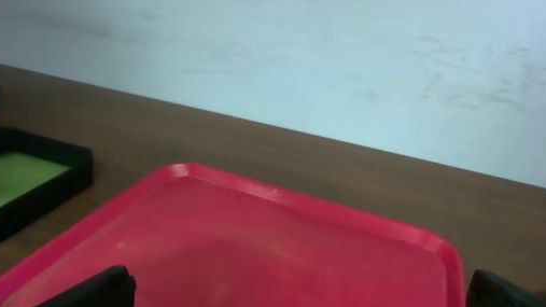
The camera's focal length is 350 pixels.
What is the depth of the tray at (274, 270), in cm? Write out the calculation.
Real size ~ 45.1 cm
Edge pixels: (28, 257), (459, 257)
Size in the image = 459 - 28 = 431 px
Distance = focal length * real size / size in the image = 350 * 45.1 / 431 = 36.6 cm
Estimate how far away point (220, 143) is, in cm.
61.0
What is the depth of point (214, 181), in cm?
50.6
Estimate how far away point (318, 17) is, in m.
0.585
